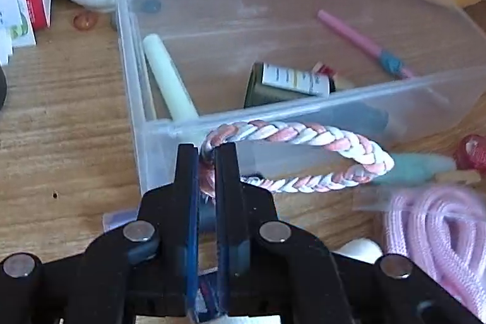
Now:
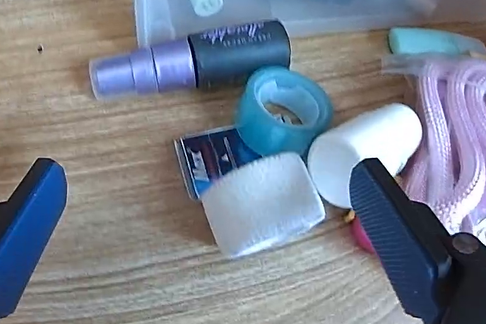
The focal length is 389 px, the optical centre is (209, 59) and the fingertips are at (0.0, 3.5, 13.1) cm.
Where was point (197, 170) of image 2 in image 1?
[198, 303]
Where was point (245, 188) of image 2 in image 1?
out of view
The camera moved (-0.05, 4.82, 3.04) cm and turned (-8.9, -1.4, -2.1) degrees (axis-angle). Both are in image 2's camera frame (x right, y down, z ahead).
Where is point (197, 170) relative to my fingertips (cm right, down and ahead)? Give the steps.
Match in image 1: (198, 303)
Lens distortion: too large to triangulate
Depth by eye ≈ 14.7 cm
Right of the camera = (x - centre x) × depth / focal length = (197 - 209) × 14.7 / 389 = -0.5 cm
Down from the camera = (y - centre y) × depth / focal length = (170 - 59) × 14.7 / 389 = 4.2 cm
From the fingertips = (right, down, depth) - fingertips = (-0.5, 4.2, 14.7) - (0.0, 3.5, 13.1) = (-0.5, 0.7, 1.6) cm
If I closed now, would that point be between the fingertips? maybe
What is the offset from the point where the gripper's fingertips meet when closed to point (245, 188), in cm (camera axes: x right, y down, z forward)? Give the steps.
Match in image 1: out of view, so can't triangulate
Depth by eye ≈ 11.6 cm
Right of the camera ≈ 1.1 cm
Down from the camera ≈ 4.0 cm
From the fingertips = (right, down, depth) - fingertips = (1.1, 4.0, 11.6) - (0.0, 3.5, 13.1) = (1.1, 0.5, -1.5) cm
If I closed now, would that point be between the fingertips? yes
